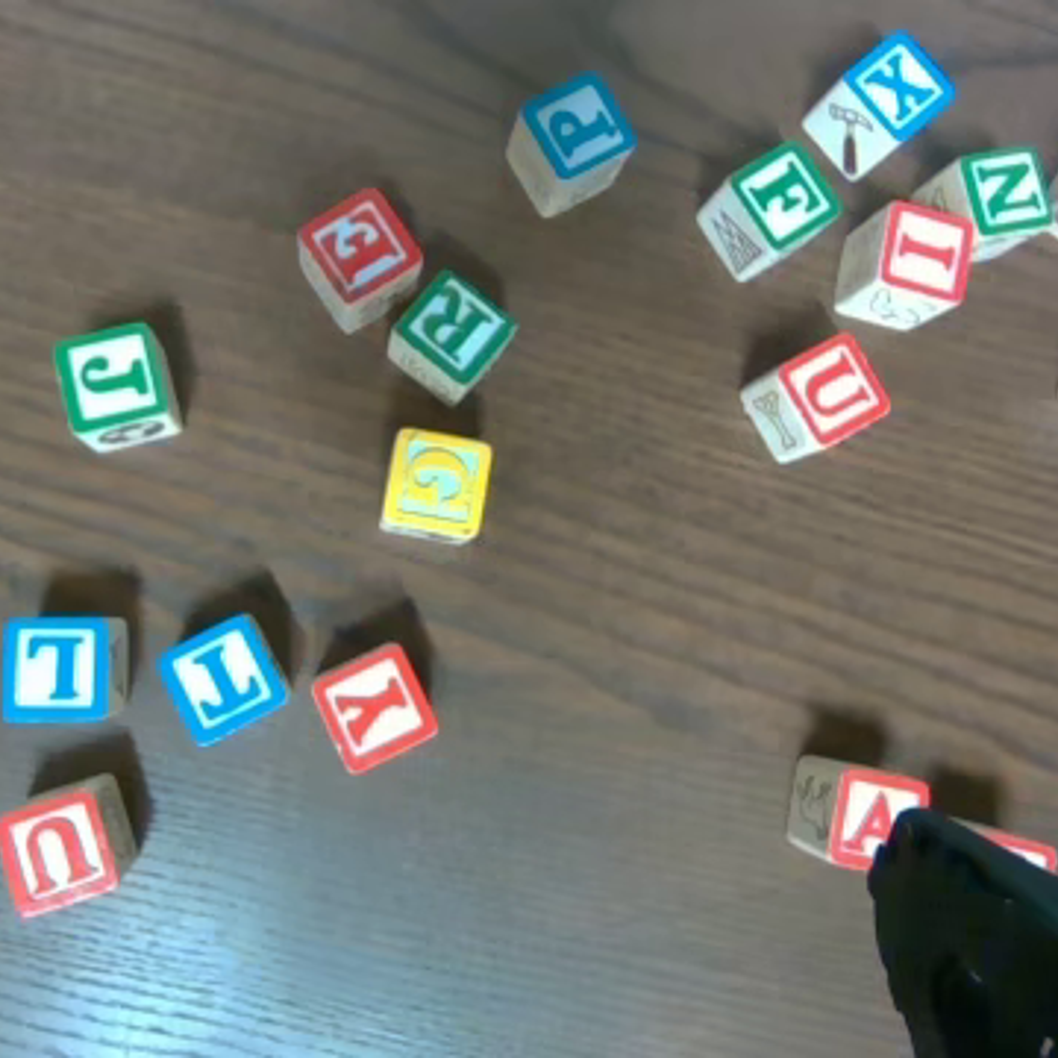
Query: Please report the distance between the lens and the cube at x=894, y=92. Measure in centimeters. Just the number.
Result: 31.9
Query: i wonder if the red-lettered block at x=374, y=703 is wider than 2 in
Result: No.
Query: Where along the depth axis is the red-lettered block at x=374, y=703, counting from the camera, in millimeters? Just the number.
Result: 286
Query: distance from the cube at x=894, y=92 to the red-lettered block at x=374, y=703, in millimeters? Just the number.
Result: 267
